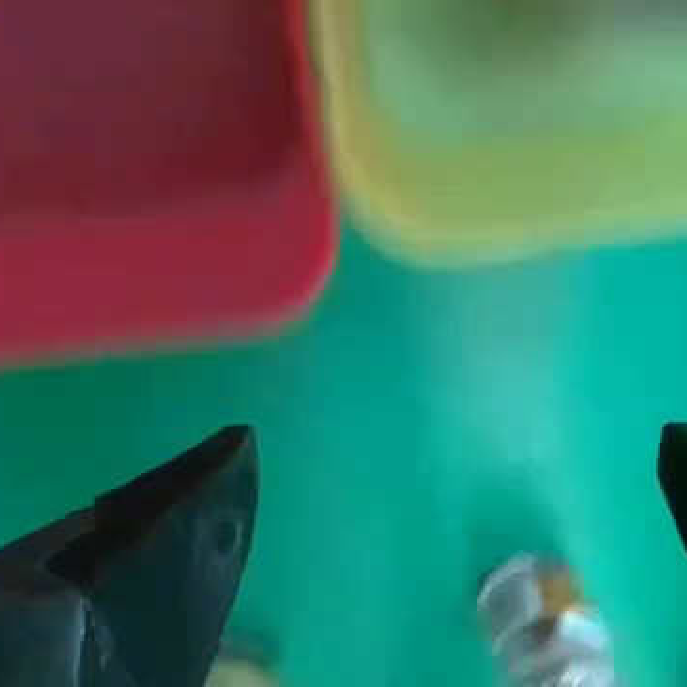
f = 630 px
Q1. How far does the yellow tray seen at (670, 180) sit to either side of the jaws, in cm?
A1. right by 3.9

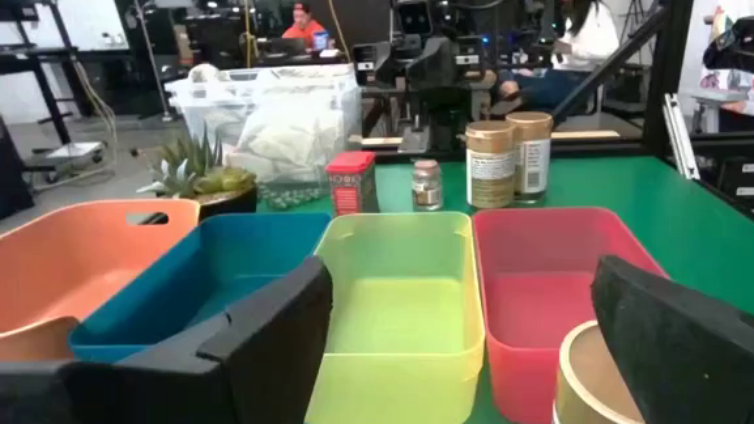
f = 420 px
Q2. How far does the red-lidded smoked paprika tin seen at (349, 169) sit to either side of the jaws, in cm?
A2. left by 9.7

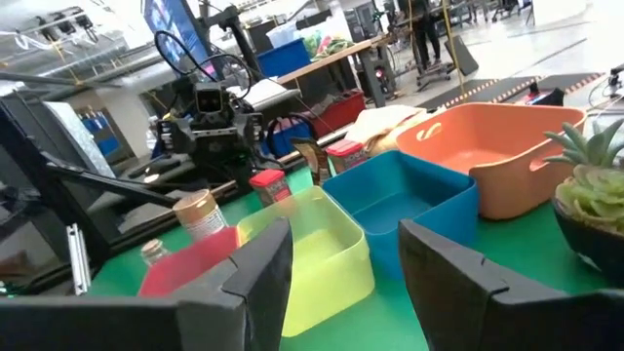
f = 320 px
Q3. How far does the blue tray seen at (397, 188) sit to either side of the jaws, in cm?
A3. right by 11.3

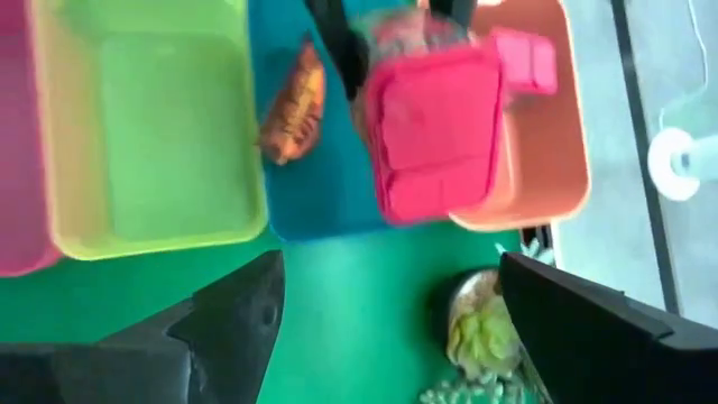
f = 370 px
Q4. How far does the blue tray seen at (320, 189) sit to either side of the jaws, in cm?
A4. left by 4.8

